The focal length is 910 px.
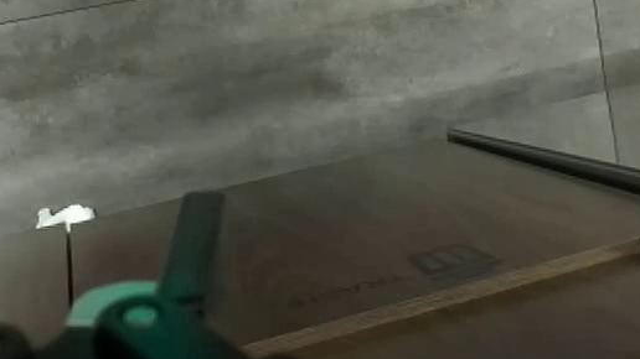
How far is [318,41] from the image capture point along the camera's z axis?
1.07m

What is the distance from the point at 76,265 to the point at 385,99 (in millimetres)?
462

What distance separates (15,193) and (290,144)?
0.32 metres

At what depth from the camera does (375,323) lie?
20.25 inches

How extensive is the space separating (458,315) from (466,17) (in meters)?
0.67

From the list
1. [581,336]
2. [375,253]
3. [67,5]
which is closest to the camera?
[581,336]

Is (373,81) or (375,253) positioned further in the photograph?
(373,81)

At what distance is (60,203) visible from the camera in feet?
3.34

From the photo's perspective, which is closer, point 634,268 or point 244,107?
point 634,268

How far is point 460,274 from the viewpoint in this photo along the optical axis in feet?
1.92

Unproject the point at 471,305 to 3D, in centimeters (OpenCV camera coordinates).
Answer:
(8.5, 7.0, 52.0)

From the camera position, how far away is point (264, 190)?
0.98 metres

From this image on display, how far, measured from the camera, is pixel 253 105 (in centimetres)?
105.9

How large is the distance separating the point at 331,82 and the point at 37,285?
0.47m

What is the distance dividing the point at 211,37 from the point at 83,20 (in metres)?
0.14

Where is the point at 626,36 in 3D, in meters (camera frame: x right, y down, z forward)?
(0.394, -0.185, 1.168)

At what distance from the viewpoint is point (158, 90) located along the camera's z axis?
1.03m

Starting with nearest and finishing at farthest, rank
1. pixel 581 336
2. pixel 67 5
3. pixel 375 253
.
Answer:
pixel 581 336, pixel 375 253, pixel 67 5

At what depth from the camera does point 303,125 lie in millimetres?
1077

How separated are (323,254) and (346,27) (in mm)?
451

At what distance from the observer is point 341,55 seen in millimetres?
1077

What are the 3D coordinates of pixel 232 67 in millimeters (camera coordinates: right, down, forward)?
(-102, -131, 1047)

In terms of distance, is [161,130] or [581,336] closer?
[581,336]
